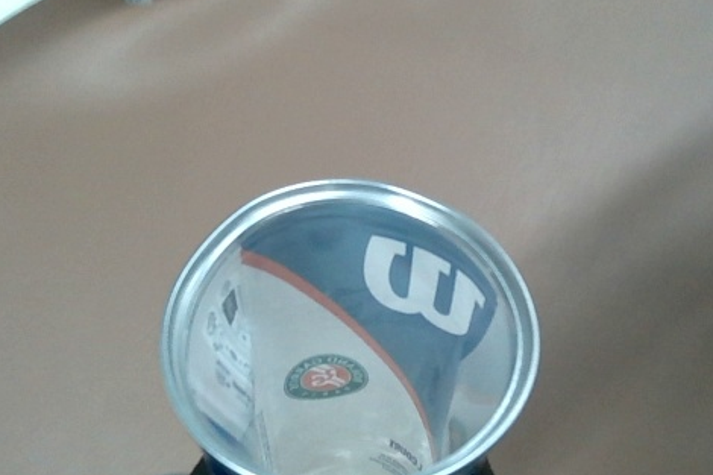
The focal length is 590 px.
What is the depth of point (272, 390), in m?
0.160
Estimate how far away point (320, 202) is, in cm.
13.8
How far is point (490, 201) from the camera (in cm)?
44.8
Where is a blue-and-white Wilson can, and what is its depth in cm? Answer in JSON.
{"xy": [354, 342], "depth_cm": 16.2}
